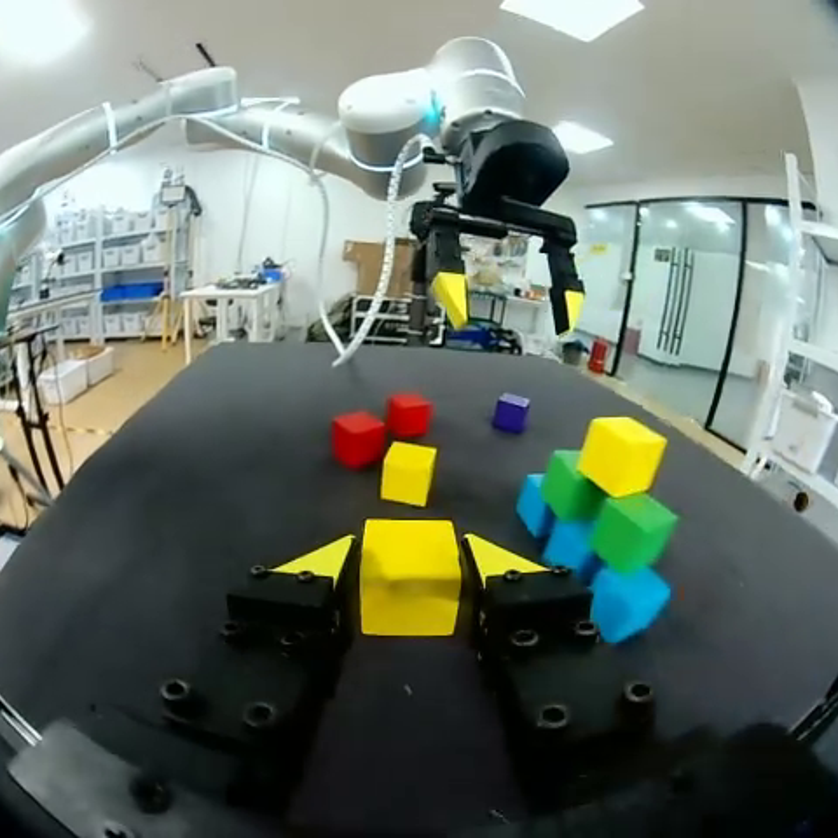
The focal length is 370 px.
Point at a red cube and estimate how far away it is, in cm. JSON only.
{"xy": [355, 432], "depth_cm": 26.5}
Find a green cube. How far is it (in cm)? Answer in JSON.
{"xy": [634, 528], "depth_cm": 13.9}
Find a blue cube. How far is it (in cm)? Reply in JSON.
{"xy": [631, 601], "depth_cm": 13.0}
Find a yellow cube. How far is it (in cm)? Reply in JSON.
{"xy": [624, 453], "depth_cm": 15.1}
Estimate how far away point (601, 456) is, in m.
0.165
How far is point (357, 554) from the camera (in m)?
0.104
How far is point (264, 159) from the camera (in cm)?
327.9
